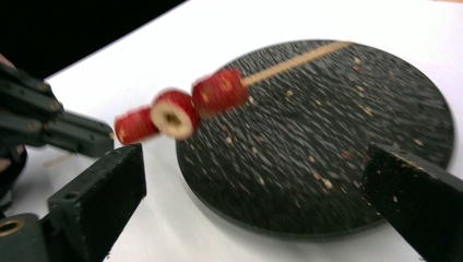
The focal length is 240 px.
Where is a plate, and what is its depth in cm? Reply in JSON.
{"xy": [351, 135], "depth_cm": 18.0}
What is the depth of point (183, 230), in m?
0.179
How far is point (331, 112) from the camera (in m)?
0.200
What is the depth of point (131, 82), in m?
0.343
